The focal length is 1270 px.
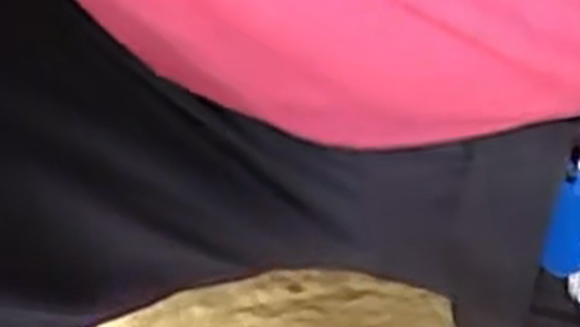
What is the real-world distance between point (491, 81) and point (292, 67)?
0.06 meters

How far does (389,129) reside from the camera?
0.38 m

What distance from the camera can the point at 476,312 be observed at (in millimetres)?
466

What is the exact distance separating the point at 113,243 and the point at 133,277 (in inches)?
0.88

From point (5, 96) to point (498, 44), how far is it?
16.9 cm

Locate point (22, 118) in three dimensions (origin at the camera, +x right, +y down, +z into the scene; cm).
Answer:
(-8.8, -1.5, 42.5)

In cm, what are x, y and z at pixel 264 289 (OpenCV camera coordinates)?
(-1.1, 5.4, 54.6)

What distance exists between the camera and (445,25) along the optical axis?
0.34m

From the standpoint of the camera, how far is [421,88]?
360mm

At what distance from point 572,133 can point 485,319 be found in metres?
0.09

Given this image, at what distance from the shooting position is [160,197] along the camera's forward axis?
0.44 metres

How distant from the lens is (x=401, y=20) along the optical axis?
33.3 cm

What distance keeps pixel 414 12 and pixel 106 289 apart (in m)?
0.19

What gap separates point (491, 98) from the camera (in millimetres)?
367

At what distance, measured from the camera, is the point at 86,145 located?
431mm

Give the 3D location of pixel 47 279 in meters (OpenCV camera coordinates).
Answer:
(-0.084, 0.040, 0.443)

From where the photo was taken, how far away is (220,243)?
18.03 inches
